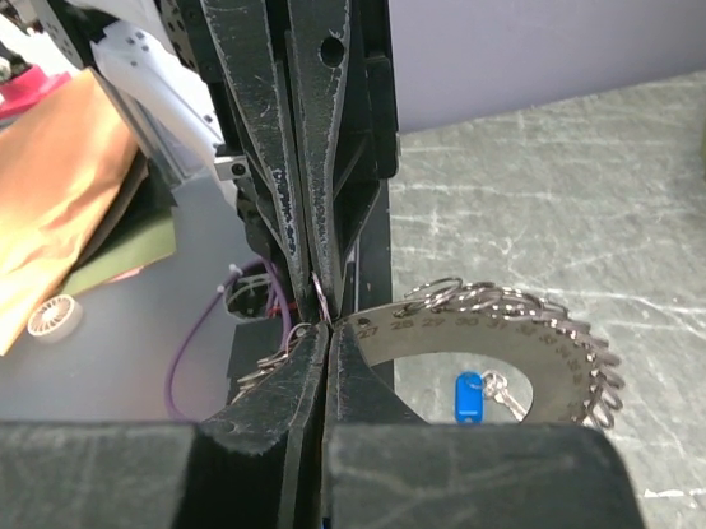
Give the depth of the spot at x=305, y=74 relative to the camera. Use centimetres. 15.5
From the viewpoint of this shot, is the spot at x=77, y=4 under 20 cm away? no
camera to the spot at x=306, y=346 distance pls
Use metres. 0.120
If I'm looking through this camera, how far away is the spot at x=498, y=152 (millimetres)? 628
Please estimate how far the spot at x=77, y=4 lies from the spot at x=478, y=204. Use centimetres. 42.9
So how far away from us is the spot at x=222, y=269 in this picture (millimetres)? 603
